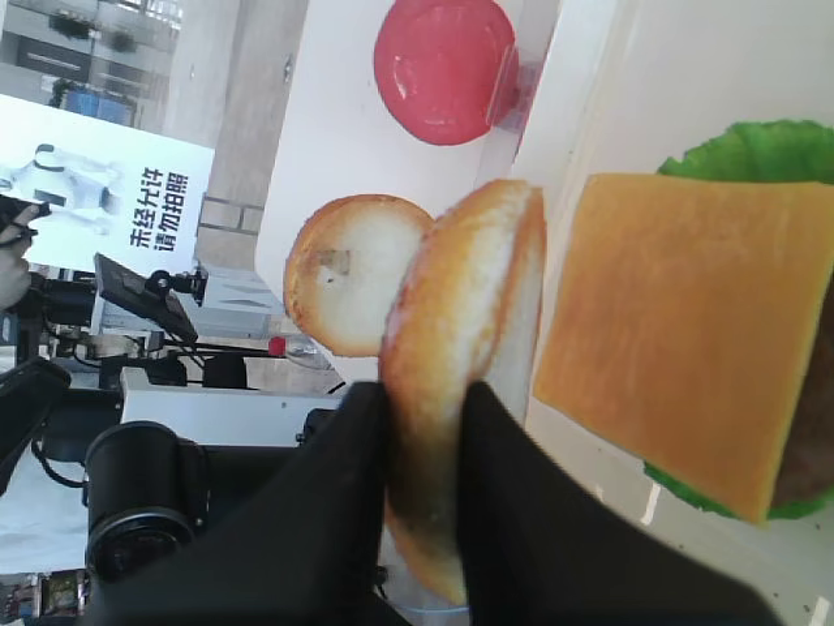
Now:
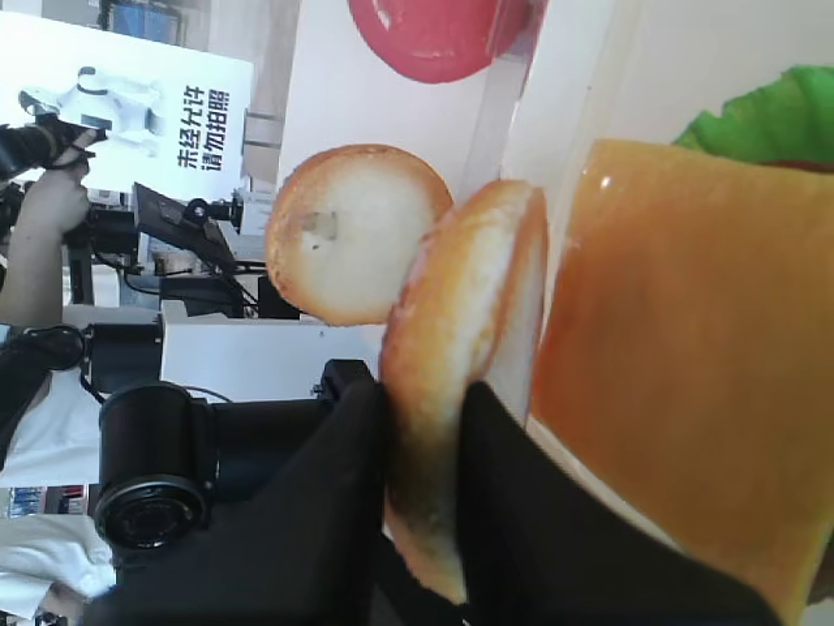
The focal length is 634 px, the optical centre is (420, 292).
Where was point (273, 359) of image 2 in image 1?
[232, 428]
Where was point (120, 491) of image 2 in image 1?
[111, 523]
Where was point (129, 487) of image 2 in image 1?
[121, 519]
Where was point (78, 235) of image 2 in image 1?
[28, 306]
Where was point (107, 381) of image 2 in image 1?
[61, 448]
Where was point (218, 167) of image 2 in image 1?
[171, 247]
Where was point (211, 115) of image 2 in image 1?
[168, 197]
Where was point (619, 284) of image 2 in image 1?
[614, 280]
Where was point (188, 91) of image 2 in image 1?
[146, 173]
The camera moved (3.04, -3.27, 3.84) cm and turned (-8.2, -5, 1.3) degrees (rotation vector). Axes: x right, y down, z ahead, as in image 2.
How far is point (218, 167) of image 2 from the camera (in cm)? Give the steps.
In image 1: (171, 247)
Lens distortion: small
Corrected for the turn = (171, 247) rotated by (8.2, 5, -1.3) degrees = (227, 162)
Disparity in x = 227 − 218 = 9 px, too small to triangulate
Depth by eye ≈ 293.3 cm
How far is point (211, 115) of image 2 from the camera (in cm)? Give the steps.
In image 1: (168, 197)
Lens distortion: small
Corrected for the turn = (168, 197) rotated by (8.2, 5, -1.3) degrees = (220, 111)
Disparity in x = 220 − 211 = 9 px, too small to triangulate
Depth by eye ≈ 280.2 cm
